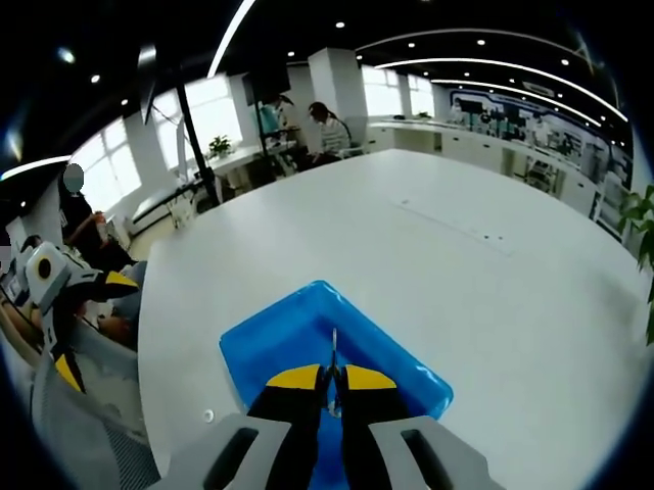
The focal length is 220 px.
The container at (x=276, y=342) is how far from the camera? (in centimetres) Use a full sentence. From the viewpoint of this photo, the container at (x=276, y=342) is 21.5 cm away.
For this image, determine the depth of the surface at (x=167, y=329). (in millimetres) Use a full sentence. The surface at (x=167, y=329) is at a depth of 253 mm.
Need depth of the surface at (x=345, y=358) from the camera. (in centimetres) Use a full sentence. Along the camera's viewing axis, the surface at (x=345, y=358) is 19.7 cm out.
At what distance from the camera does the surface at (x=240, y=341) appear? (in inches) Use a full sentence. From the viewpoint of this photo, the surface at (x=240, y=341) is 7.3 in away.
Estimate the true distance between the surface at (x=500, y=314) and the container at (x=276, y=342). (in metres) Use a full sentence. The surface at (x=500, y=314) and the container at (x=276, y=342) sit about 0.268 m from each other.
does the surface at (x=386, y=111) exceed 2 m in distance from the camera yes
